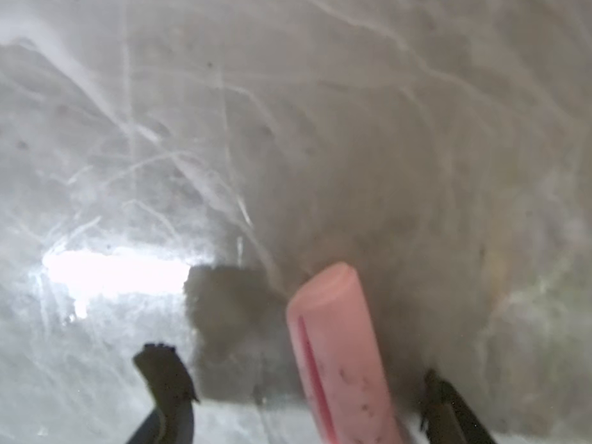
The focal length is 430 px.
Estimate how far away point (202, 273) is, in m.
0.094
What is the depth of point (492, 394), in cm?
9.6
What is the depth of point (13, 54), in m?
0.085
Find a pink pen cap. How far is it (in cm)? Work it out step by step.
Pixel: (326, 313)
Edges: (313, 416), (390, 396)
Apparent size = √((390 − 313)² + (416 − 396)²) = 80 px
Real size ≈ 1.7 cm
Depth = focal length × real size / apparent size = 430 × 1.7 / 80 = 9.1 cm
